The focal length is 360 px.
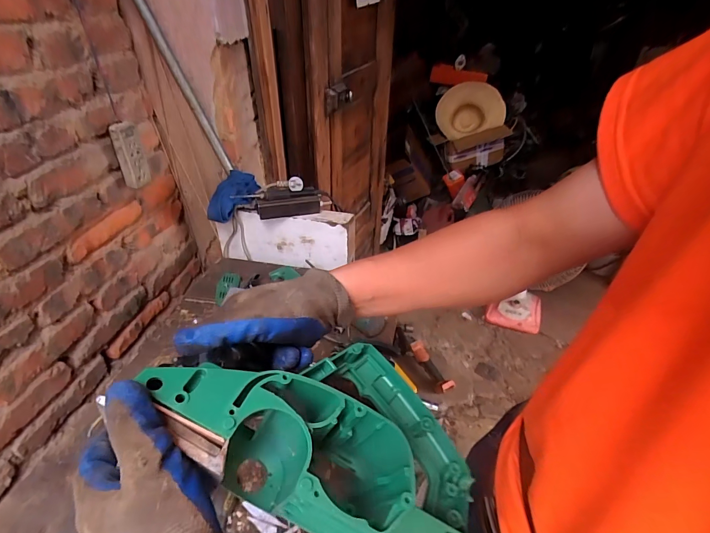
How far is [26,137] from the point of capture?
23.68 inches

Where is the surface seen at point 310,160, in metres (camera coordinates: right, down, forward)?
(-0.158, -0.363, 1.246)

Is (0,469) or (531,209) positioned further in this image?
(0,469)

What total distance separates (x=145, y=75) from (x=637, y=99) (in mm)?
991

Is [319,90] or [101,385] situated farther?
[319,90]

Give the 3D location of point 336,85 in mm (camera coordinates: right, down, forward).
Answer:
(-61, -546, 1118)

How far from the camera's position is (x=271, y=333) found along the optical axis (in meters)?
0.280

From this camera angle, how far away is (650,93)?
0.918 feet

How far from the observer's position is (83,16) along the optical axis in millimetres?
702

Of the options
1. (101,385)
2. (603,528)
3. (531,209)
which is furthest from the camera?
(101,385)

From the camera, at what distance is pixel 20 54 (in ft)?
1.920

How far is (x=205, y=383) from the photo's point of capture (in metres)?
0.248

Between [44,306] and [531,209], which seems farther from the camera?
[44,306]

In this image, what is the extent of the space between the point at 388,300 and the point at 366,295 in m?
0.025

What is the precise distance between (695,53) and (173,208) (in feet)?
3.465

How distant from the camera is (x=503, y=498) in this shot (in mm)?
382

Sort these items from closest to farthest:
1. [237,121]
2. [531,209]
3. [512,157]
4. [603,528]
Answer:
[603,528] → [531,209] → [237,121] → [512,157]

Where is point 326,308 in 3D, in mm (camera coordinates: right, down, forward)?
(-26, 36, 310)

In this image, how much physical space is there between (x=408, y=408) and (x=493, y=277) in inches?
6.01

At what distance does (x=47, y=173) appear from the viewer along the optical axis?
637mm

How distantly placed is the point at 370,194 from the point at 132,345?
1133mm

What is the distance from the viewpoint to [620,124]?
293 mm

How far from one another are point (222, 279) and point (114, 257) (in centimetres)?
26.5
